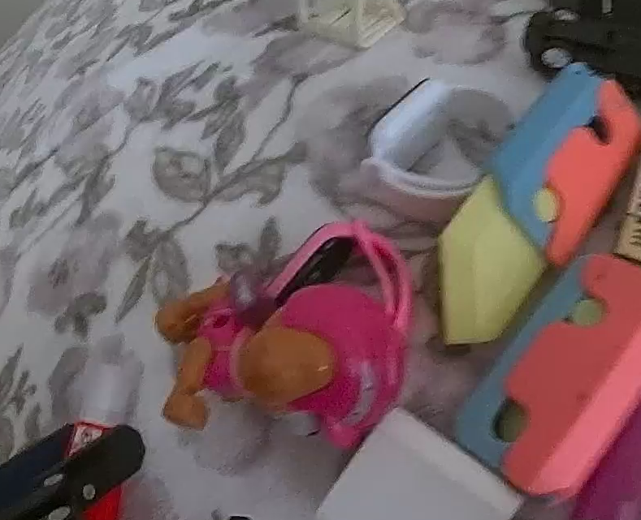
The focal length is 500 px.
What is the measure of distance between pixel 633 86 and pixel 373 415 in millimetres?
162

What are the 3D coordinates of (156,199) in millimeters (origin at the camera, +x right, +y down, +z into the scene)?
(-83, -33, 243)

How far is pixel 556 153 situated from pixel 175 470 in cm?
17.1

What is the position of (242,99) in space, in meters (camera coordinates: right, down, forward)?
(-0.043, -0.087, 0.257)

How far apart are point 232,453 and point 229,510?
0.02 metres

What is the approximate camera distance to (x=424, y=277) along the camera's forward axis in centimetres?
16.9

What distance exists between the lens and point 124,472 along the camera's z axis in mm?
158

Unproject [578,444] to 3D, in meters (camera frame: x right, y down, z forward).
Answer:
(0.063, 0.043, 0.103)

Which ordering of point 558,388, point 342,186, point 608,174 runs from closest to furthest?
point 558,388, point 608,174, point 342,186

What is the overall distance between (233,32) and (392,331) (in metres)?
0.25

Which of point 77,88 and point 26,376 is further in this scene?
point 77,88

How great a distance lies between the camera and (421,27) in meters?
0.24

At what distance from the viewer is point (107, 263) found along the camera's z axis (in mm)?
236

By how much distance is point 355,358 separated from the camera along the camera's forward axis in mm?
114

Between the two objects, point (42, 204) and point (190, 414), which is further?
point (42, 204)

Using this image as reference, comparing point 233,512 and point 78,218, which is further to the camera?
point 78,218

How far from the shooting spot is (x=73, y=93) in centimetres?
36.5

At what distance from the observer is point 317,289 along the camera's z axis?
127 millimetres

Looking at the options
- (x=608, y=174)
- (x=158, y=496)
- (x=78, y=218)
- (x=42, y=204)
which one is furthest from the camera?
(x=42, y=204)

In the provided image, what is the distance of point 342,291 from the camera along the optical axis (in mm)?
125

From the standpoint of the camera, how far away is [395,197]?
170 mm

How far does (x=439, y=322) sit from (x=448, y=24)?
0.17 meters

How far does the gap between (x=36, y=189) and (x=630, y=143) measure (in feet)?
1.13
